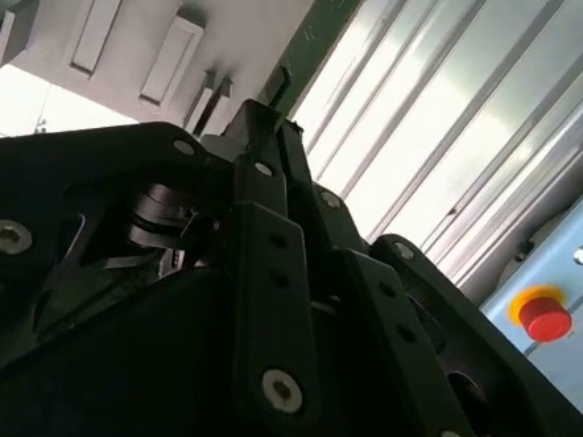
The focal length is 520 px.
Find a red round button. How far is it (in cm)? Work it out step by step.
Pixel: (544, 318)
Edge pixels: (535, 299), (556, 340)
Size in pixels = √((556 − 535)² + (340 − 299)²) = 46 px
Real size ≈ 3.0 cm
Distance from the camera = focal length × real size / size in pixels = 520 × 3.0 / 46 = 33.9 cm
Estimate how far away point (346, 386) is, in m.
0.079
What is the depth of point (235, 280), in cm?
8.0
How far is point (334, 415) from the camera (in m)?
0.073
